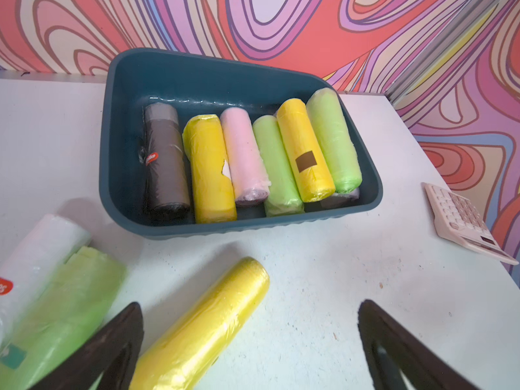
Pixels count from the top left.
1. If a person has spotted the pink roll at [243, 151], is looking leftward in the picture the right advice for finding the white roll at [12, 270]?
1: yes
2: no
1
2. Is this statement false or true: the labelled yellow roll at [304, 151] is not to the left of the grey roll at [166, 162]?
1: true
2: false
1
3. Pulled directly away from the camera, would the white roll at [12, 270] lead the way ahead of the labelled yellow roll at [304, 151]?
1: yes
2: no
2
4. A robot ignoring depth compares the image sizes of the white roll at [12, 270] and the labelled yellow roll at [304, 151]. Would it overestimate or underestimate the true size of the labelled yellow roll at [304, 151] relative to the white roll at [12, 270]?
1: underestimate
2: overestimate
1
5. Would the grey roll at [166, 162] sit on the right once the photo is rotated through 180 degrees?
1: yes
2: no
1
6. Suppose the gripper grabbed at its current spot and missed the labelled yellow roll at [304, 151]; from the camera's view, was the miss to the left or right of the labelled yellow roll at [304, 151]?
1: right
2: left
2
